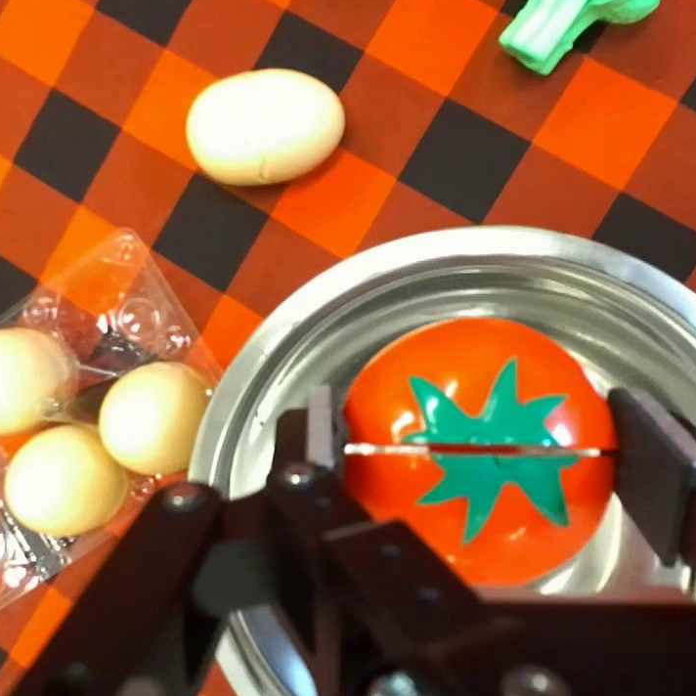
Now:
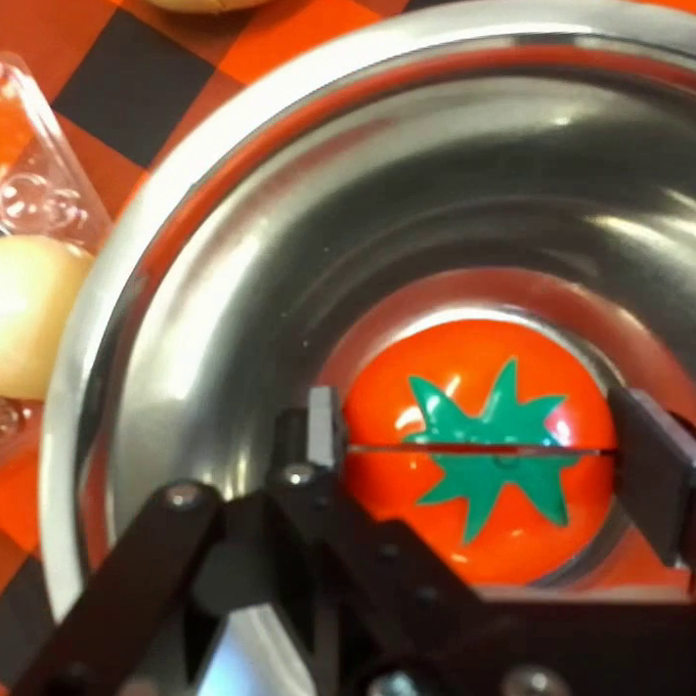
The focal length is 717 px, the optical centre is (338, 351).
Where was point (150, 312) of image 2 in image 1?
[248, 420]
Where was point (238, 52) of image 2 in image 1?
[283, 205]
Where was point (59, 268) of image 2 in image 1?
[180, 385]
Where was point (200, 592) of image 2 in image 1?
on the gripper
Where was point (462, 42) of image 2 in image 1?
[433, 254]
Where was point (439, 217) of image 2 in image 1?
hidden
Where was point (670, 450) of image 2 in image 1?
on the gripper
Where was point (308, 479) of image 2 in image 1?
on the gripper
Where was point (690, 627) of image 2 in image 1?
on the gripper
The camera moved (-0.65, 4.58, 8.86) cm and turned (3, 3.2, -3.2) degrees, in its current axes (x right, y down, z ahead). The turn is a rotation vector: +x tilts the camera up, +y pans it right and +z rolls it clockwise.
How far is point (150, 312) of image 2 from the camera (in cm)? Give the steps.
Same point in image 1: (248, 420)
Lens distortion: small
With the camera's turn undone = (248, 420) rotated by (-3, -3.2, 3.2) degrees = (201, 453)
Parallax in y = 453 - 312 = 141 px
Pixels from centre = 453 - 351 = 102 px
Depth = (focal length × move down - pixels from centre × move ahead) / parallax = (717 × 4.58 - 102 × 8.86) / 141 = (3283.86 - 903.72) / 141 = 2380.14 / 141 = 16.9 cm
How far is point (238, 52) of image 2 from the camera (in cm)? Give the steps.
Same point in image 1: (283, 205)
Lens distortion: small
With the camera's turn undone = (283, 205) rotated by (-3, -3.2, 3.2) degrees = (250, 239)
Parallax in y = 239 - 52 = 187 px
Pixels from centre = 239 - 351 = -112 px
Depth = (focal length × move down - pixels from centre × move ahead) / parallax = (717 × 4.58 - (-112) × 8.86) / 187 = (3283.86 - (-992.32)) / 187 = 4276.18 / 187 = 22.9 cm
